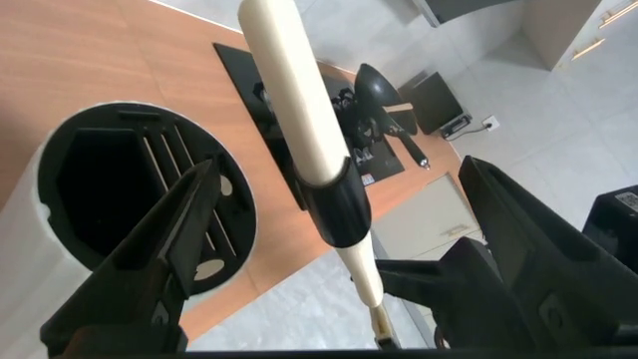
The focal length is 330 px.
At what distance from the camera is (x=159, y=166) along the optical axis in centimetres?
21.2

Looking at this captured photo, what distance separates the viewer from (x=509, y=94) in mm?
2086

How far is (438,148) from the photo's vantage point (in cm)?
195.4

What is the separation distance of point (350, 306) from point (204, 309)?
1668 millimetres

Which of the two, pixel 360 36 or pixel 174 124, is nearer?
pixel 174 124

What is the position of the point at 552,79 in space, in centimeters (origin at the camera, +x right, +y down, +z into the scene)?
(144.7, -64.9, 198.1)

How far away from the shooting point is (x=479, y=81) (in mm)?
2149

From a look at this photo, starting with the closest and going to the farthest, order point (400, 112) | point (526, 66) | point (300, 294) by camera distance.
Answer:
point (400, 112)
point (300, 294)
point (526, 66)

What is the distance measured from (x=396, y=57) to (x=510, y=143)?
1.146m

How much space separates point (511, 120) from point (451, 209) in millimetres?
746

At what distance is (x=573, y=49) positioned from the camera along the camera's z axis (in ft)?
5.386

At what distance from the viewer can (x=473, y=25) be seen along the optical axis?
157.6 centimetres

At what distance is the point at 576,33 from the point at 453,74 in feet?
2.658

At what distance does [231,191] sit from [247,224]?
1.12 inches

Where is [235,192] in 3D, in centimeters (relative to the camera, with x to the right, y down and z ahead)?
(-6.5, 0.7, 25.0)

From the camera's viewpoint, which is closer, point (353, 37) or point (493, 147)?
point (353, 37)

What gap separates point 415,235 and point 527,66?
129.2 centimetres

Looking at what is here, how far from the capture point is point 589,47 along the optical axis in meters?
1.807

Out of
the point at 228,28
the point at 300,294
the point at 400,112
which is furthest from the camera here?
the point at 300,294

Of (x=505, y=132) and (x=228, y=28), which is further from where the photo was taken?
(x=505, y=132)

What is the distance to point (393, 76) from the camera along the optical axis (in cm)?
171.0

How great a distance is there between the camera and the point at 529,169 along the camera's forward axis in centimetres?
210.0

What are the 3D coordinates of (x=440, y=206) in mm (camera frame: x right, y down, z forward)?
(759, 146, 2034)
